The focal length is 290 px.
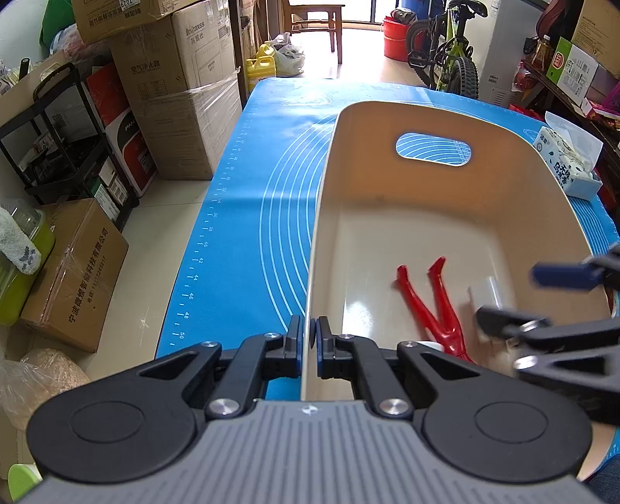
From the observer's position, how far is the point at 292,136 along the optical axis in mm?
386

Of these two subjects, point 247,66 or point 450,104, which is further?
point 247,66

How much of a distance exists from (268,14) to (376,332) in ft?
6.467

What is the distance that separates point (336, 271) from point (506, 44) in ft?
4.893

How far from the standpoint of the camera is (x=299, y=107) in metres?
0.435

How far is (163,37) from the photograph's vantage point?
53.0 cm

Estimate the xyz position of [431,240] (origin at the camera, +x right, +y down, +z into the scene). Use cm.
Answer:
(12.6, -1.3, 28.4)

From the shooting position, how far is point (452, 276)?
0.857 feet

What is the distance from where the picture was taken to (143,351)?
25.50 inches

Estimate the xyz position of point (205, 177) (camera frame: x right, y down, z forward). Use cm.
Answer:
(-38.4, -27.6, 98.5)

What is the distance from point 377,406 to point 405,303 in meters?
0.206

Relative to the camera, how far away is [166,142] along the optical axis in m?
0.854

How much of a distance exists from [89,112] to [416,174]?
35.44 inches

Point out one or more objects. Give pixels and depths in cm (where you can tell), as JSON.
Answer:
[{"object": "blurred white block", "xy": [490, 292], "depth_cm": 20.5}, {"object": "beige plastic bin", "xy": [322, 216]}]

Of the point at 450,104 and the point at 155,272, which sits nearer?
the point at 450,104

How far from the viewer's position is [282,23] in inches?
55.99

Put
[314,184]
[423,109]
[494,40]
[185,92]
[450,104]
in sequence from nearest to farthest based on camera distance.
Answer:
[423,109] < [314,184] < [450,104] < [185,92] < [494,40]

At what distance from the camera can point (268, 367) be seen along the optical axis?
0.091m
